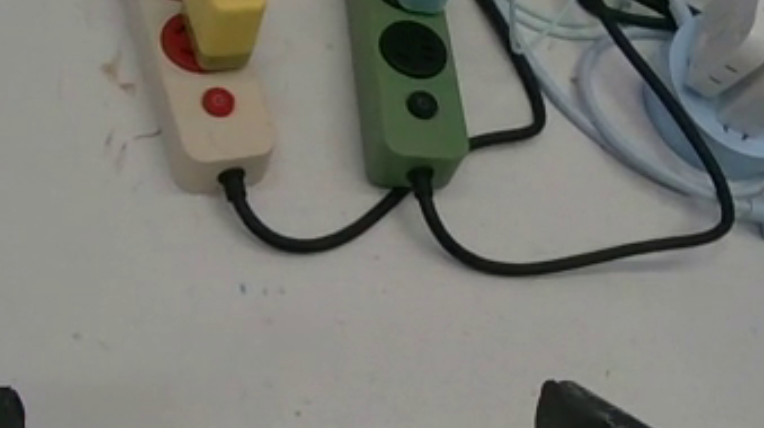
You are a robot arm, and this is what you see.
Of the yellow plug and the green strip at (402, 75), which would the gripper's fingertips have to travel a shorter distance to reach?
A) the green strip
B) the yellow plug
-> B
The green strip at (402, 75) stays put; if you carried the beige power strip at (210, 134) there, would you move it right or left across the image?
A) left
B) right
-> B
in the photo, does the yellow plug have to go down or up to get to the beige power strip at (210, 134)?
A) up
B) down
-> B
